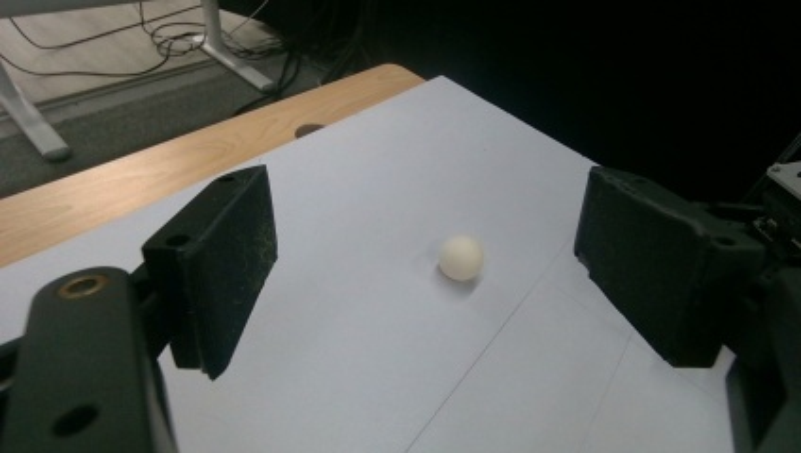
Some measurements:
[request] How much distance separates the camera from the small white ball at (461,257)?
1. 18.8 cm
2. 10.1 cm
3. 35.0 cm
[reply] 3. 35.0 cm
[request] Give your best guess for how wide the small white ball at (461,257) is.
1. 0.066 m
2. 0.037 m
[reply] 2. 0.037 m
